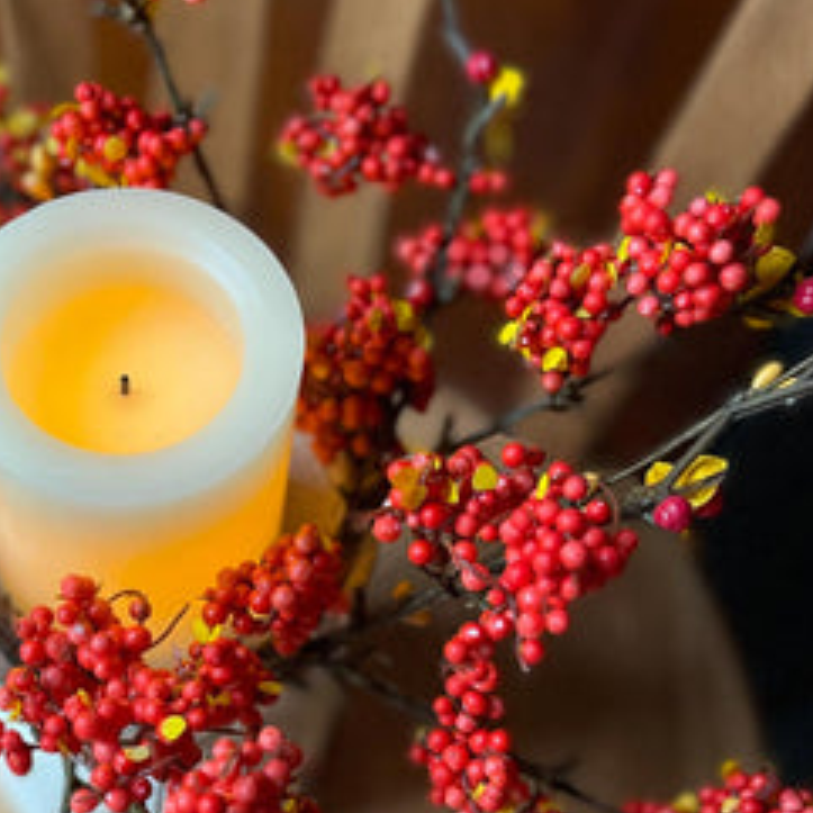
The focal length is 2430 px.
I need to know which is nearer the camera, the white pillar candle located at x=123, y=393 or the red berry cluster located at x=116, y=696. the red berry cluster
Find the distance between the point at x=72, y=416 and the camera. about 0.657 m
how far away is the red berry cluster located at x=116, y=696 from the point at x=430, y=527 about 0.091 m
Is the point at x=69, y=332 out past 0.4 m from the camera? yes
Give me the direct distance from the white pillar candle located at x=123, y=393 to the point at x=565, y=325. about 0.126 m
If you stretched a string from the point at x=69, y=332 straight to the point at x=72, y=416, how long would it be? about 0.023 m
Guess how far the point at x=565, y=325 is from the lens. about 0.597 m
